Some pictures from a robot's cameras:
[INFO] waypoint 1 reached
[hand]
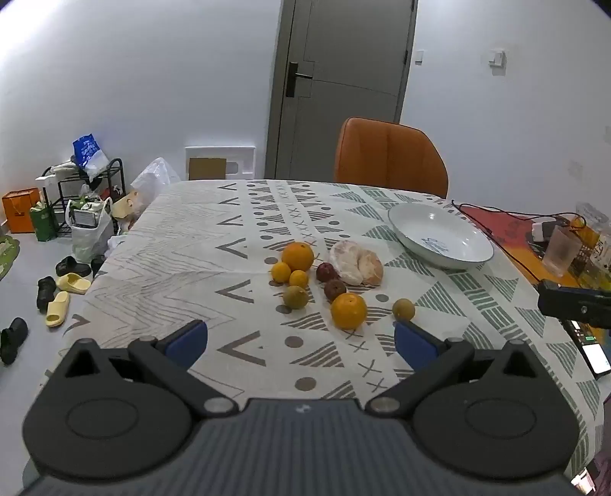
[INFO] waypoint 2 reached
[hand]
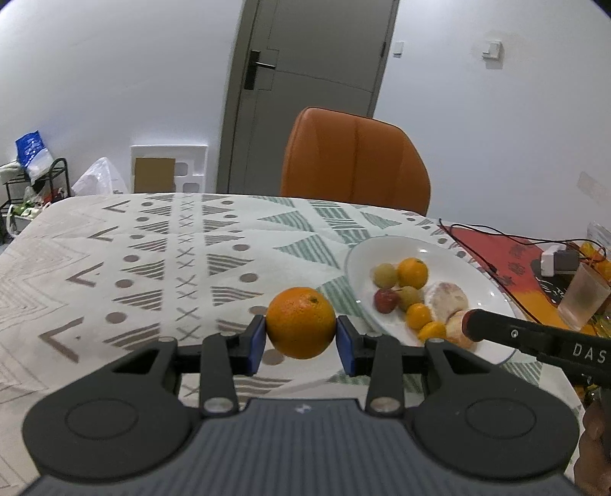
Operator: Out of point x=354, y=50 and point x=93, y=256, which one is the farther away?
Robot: point x=354, y=50
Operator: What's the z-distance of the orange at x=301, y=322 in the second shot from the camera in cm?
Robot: 12.4
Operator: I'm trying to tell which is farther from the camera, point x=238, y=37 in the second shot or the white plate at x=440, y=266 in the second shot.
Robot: point x=238, y=37 in the second shot
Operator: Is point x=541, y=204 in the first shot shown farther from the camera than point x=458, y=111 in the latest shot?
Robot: no
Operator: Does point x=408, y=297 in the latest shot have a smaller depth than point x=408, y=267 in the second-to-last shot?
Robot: yes
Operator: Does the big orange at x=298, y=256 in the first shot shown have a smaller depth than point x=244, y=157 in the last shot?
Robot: yes
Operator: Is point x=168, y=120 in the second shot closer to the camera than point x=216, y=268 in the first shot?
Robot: no
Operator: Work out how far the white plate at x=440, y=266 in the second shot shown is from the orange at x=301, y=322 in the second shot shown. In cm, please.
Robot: 27.3
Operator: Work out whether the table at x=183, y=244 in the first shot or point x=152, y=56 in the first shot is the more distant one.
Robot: point x=152, y=56 in the first shot
